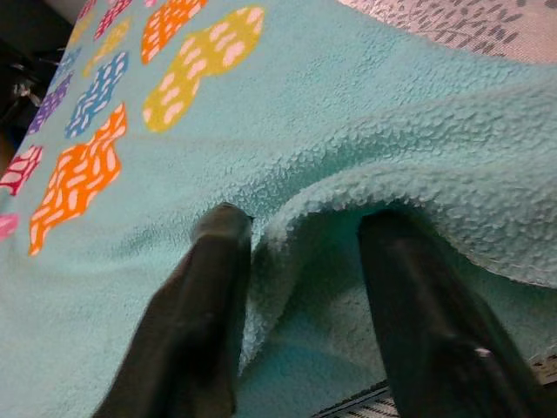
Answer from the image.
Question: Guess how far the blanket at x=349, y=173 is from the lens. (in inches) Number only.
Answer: 3.3

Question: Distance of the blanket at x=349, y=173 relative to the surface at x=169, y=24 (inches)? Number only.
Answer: 12.3

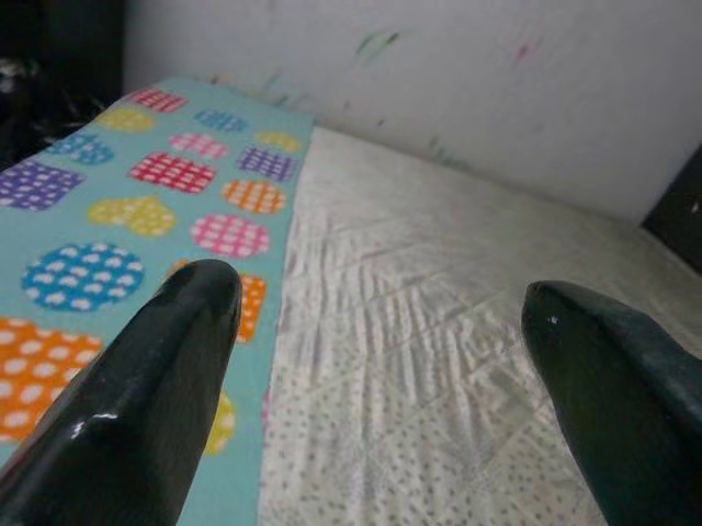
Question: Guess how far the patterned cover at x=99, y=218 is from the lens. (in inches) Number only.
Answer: 26.0

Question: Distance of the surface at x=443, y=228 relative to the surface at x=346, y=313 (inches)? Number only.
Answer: 17.8

